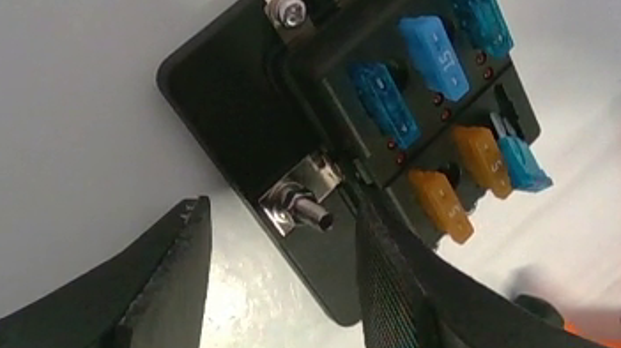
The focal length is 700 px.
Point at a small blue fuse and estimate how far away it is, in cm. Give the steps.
Location: (374, 83)
Edge pixels: (363, 64), (407, 147)
Size in the image = sqrt((407 - 363)^2 + (147 - 64)^2) = 94 px
Actual size ≈ 2.0 cm
Depth = focal length * actual size / size in the image = 700 * 2.0 / 94 = 14.9 cm
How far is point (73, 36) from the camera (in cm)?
13.2
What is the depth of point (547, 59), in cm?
20.0
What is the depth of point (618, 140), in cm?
22.5
